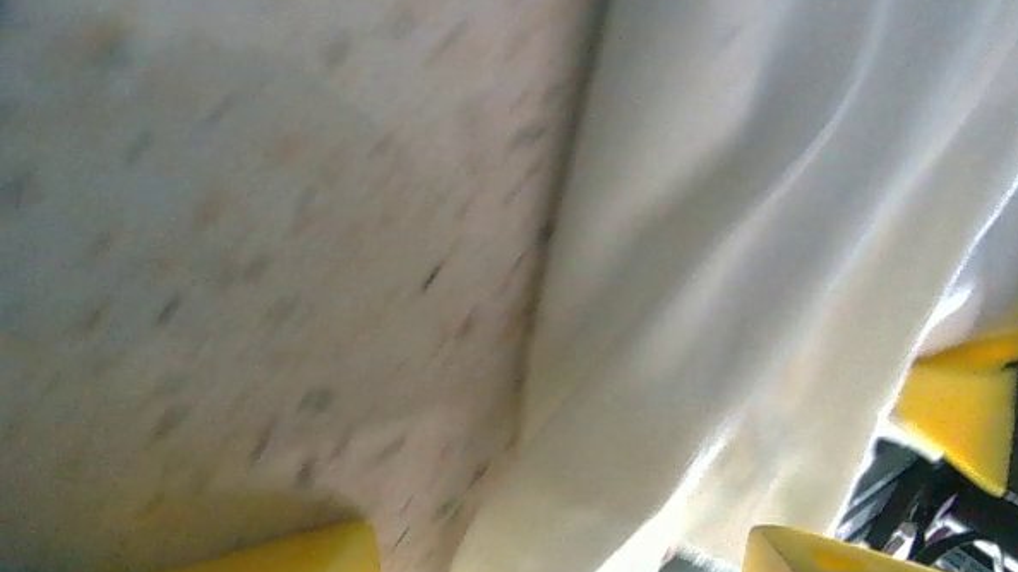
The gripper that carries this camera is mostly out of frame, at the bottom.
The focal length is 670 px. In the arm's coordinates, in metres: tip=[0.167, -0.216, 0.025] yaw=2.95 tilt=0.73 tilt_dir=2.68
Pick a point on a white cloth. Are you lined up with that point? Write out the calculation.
White cloth: pixel (828, 95)
Where the gripper would land if it went straight down: (513, 511)
Offset right in the image: about 0.056 m
Offset up in the image: about 0.051 m
Image right, in the arm's axes = (cos(yaw), sin(yaw)) = (cos(2.95), sin(2.95)) = (-0.982, 0.190)
Image up, in the arm's axes = (-sin(yaw), cos(yaw)) = (-0.190, -0.982)
Move = offset right * image right + offset up * image up = 0.056 * (-0.982, 0.190) + 0.051 * (-0.190, -0.982) = (-0.065, -0.039) m
Target = tip + move = (0.167, -0.216) + (-0.065, -0.039) = (0.102, -0.255) m
Length of the move = sqrt((-0.065)^2 + (-0.039)^2) = 0.076 m
Lined up (within 0.02 m)? 0.076 >= 0.02, so no
